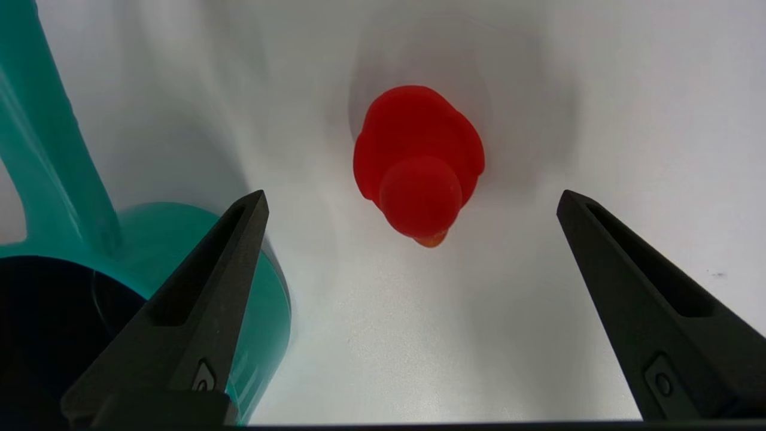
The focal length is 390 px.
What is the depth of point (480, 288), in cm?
16.8
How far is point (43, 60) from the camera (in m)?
0.093
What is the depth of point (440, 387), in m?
0.185
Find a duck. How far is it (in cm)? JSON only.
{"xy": [419, 162], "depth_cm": 12.2}
